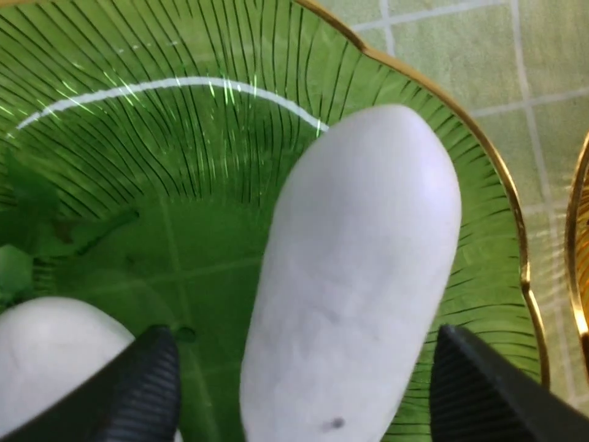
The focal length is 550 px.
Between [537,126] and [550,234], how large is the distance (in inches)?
1.63

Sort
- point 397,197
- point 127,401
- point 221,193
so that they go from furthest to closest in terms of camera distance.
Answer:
point 221,193 → point 397,197 → point 127,401

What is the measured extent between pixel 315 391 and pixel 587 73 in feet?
0.53

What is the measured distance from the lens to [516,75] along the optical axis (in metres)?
0.21

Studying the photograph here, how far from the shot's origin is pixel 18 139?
18.9 cm

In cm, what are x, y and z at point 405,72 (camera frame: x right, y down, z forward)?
(3.4, -4.5, 17.0)

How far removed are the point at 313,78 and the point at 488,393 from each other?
0.12 meters

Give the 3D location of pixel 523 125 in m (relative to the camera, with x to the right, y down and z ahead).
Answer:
(0.087, -0.036, 0.211)

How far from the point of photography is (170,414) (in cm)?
10.9

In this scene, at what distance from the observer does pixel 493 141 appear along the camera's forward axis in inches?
8.31

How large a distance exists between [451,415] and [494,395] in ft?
0.07

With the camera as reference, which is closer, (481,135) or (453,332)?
(453,332)

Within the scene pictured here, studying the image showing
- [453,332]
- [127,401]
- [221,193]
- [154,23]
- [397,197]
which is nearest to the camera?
[127,401]

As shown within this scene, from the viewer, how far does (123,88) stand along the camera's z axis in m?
0.18

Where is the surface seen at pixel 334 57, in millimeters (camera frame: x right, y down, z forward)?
(12, -50, 172)

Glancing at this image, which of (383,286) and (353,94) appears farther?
(353,94)

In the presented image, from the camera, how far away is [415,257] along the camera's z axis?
0.13m

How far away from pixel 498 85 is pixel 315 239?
0.12 metres

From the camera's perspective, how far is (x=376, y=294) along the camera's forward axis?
5.25 inches

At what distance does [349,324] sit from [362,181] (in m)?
0.04

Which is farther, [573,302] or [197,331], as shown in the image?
[197,331]

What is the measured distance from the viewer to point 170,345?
4.23 inches

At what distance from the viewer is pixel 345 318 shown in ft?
0.44
